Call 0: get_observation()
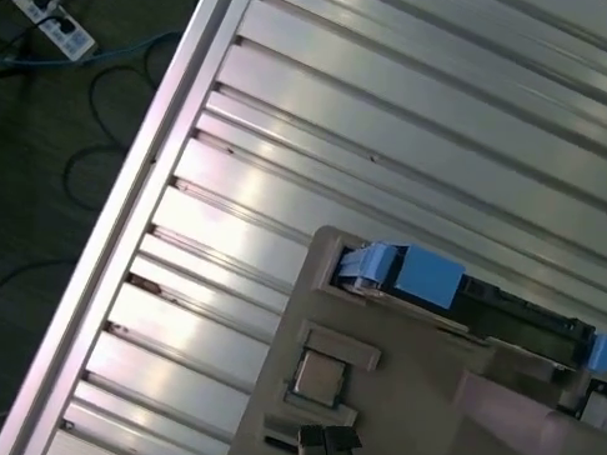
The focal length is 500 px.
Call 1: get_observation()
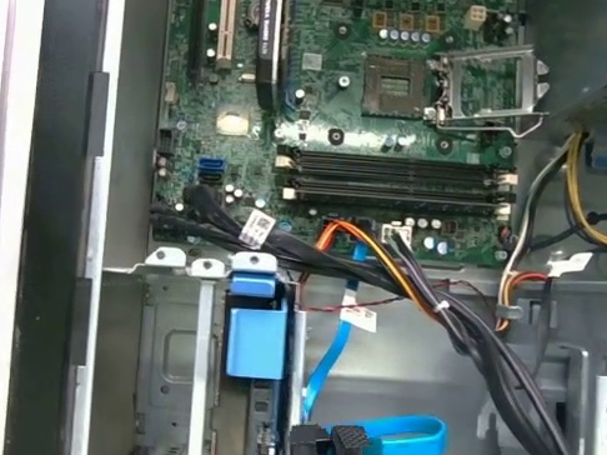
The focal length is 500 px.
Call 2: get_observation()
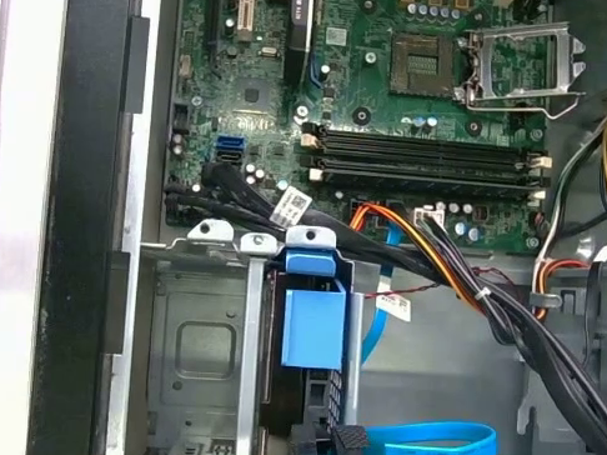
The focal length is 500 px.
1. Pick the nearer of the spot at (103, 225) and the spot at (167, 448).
Depth-wise, of the spot at (103, 225) and the spot at (167, 448), the nearer is the spot at (103, 225).
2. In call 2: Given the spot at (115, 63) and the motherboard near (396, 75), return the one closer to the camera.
When the spot at (115, 63) and the motherboard near (396, 75) are compared by distance to the camera, the closer is the spot at (115, 63).
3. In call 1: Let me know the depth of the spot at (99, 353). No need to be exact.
The spot at (99, 353) lies at roughly 248 millimeters from the camera.
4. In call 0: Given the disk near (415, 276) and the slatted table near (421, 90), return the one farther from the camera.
Ranking the disk near (415, 276) and the slatted table near (421, 90) by depth, the farther comes out as the slatted table.
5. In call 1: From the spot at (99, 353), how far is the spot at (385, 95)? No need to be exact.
The segment joining the spot at (99, 353) and the spot at (385, 95) has a length of 244 millimeters.
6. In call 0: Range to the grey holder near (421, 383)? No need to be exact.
The grey holder near (421, 383) sits 361 millimeters from the camera.
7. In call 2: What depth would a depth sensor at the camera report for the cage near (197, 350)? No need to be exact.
The cage near (197, 350) is at a depth of 312 millimeters.
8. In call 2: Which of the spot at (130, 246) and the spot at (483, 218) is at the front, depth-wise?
Of the spot at (130, 246) and the spot at (483, 218), the camera is closer to the spot at (130, 246).
